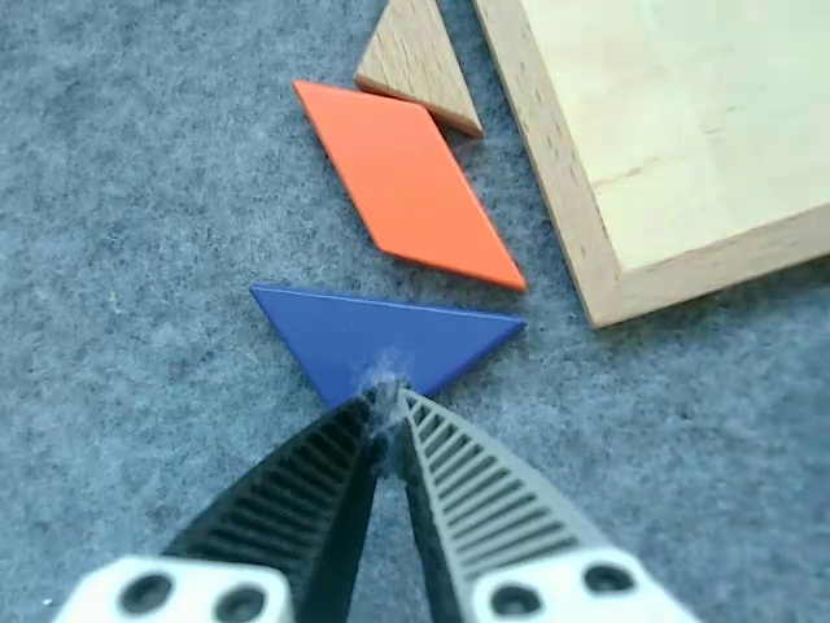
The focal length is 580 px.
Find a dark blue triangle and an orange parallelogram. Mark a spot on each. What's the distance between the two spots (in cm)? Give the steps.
Dark blue triangle: pixel (353, 343), depth: about 13.4 cm
Orange parallelogram: pixel (422, 213), depth: about 13.4 cm
Offset across the image: about 3.4 cm
Depth offset = 13.4 - 13.4 = 0.0 cm
Straight-line distance = sqrt(offset across the image^2 + depth offset^2) = sqrt(3.4^2 + 0.0^2) = 3.4 cm
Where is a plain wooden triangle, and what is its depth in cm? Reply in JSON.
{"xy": [407, 64], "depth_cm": 13.8}
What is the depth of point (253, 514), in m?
0.089
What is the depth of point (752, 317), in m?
0.126
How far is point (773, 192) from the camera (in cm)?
12.4
